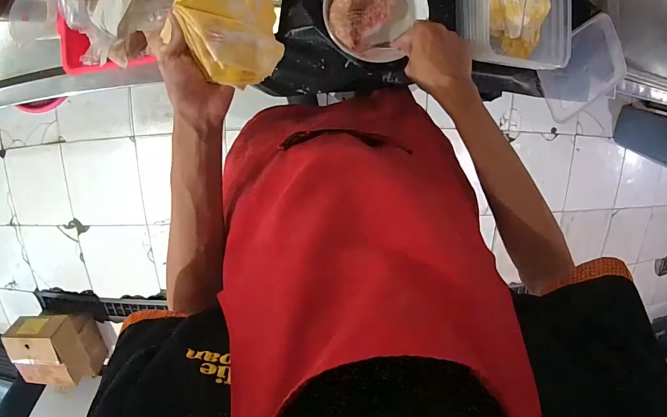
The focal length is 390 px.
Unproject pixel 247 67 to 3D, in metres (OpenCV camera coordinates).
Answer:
(-0.092, -0.149, 0.392)

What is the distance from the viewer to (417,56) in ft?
1.525

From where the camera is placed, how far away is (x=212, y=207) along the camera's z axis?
44.2 centimetres

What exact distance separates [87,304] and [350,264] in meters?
1.985

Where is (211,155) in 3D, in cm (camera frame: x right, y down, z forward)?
(-13.8, -5.9, 42.6)

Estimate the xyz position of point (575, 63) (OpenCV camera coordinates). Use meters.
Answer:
(0.492, -0.292, 0.646)

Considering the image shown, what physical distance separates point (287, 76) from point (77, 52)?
1.205 feet

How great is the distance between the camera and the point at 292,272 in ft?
0.950

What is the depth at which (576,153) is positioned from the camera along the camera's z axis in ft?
5.426

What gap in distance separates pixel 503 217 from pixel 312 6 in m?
0.444

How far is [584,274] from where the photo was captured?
1.119ft

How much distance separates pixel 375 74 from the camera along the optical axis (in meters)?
0.632

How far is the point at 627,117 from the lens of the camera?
5.225 ft

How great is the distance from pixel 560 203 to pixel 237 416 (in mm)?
2001

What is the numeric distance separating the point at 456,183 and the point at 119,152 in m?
1.509

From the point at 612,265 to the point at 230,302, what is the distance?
373mm

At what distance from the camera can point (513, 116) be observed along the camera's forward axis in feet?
5.128

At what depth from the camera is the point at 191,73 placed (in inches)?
14.89
